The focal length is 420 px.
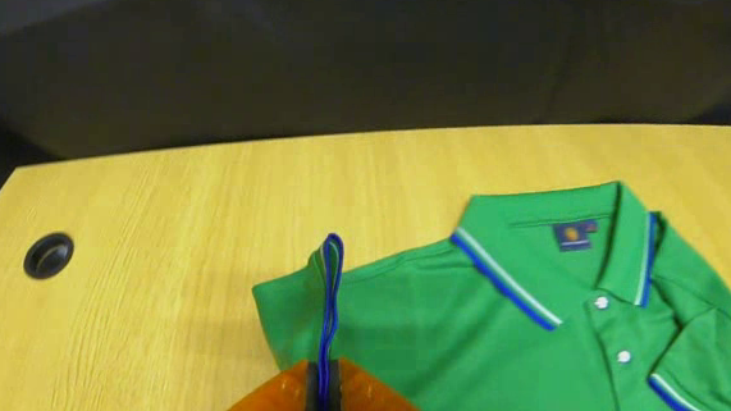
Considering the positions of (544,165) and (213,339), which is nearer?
(213,339)

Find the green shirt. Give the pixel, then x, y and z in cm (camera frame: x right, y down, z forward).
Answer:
(566,350), at (12.4, 9.9, 21.4)

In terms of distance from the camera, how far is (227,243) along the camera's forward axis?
0.907ft

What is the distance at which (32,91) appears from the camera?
26.8cm

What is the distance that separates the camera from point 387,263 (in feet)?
0.87

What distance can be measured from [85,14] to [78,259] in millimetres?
219

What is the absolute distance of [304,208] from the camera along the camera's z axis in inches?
11.91

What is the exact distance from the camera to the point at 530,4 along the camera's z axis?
0.875ft

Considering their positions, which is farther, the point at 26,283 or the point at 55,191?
the point at 55,191

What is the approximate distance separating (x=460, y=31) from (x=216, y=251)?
0.26 m

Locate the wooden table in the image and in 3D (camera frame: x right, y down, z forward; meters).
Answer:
(129, 337), at (-0.148, 0.096, 0.217)

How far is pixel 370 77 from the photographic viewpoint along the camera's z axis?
1.046ft

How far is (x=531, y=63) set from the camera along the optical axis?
31.4 cm

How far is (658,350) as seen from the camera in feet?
0.66

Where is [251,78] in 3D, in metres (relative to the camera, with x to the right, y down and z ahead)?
(-0.091, -0.117, 0.307)

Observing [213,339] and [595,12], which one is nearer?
[213,339]

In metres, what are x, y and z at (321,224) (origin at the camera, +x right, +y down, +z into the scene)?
(-0.031, 0.016, 0.291)

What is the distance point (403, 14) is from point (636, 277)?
274mm

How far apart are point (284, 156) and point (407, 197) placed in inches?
4.53

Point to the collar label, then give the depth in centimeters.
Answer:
(574,233), 27.7 centimeters
